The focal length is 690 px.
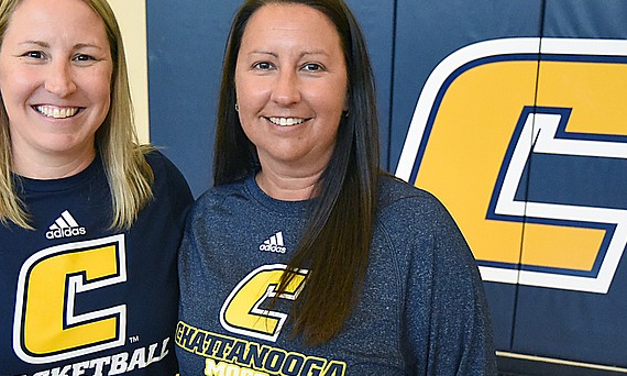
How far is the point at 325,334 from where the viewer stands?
1157mm

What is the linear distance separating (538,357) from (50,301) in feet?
9.78

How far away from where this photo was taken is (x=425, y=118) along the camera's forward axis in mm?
3546

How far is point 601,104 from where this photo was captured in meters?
3.34

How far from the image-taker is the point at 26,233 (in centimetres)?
126

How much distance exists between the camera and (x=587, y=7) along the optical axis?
3280 millimetres

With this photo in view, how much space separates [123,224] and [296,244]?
359 millimetres

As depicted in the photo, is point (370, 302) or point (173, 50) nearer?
point (370, 302)

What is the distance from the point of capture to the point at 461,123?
3512mm

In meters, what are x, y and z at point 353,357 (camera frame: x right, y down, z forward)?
(0.07, 0.28, 1.16)

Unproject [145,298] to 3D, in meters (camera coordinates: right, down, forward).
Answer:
(-0.33, 0.21, 1.33)

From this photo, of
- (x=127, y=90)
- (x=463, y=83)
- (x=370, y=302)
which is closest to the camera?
(x=370, y=302)

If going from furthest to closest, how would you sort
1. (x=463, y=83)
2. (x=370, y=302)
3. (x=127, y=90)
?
(x=463, y=83) > (x=127, y=90) > (x=370, y=302)

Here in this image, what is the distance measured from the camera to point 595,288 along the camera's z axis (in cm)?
347

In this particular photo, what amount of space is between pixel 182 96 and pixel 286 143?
281 centimetres

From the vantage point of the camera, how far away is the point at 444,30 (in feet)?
11.4

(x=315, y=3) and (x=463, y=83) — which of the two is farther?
(x=463, y=83)

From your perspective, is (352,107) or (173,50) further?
(173,50)

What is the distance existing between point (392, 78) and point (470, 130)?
0.47m

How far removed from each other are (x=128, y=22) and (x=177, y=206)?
3013 mm

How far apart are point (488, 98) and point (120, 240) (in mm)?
2515

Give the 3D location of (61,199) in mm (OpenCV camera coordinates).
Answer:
(-486, 22, 1310)

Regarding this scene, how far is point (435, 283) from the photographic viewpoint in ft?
3.82
